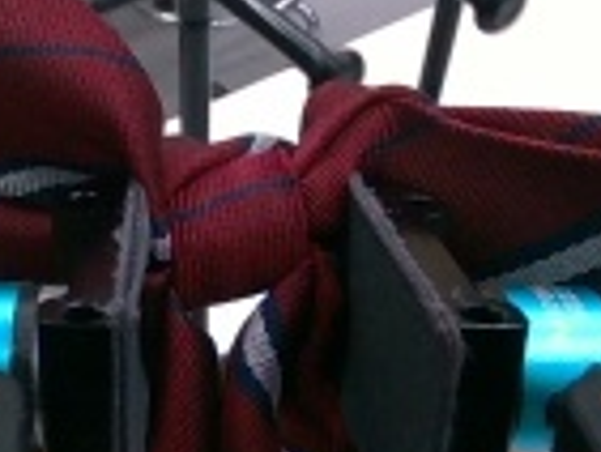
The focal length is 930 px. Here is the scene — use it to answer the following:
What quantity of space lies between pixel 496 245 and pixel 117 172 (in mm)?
38

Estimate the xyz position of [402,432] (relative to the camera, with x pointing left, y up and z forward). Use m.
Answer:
(-0.008, -0.017, 0.079)

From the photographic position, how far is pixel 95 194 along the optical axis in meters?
0.092

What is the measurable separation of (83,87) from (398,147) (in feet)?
0.105

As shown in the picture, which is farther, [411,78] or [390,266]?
[411,78]

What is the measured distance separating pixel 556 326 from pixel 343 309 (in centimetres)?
2.1

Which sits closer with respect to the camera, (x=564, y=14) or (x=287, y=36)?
(x=287, y=36)

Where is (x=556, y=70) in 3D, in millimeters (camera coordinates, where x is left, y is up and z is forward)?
(-128, 80, 499)

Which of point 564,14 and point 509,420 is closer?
point 509,420

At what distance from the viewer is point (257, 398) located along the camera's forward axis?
94 mm

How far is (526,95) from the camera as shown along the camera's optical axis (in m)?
0.485

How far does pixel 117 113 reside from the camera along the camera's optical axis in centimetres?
8.9

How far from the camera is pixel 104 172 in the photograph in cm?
9.2

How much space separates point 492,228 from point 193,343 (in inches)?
1.24

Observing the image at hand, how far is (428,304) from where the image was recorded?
75 mm

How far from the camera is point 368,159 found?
3.83 inches

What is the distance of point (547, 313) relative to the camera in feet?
0.274

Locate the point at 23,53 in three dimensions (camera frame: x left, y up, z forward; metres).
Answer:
(0.027, 0.017, 0.085)

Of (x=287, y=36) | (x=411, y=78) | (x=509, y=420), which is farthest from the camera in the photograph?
(x=411, y=78)

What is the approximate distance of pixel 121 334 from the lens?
71 millimetres

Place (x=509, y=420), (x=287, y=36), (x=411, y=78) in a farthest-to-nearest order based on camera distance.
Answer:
(x=411, y=78), (x=287, y=36), (x=509, y=420)

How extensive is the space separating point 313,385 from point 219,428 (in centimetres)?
1.1

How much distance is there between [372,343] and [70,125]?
3.5 centimetres
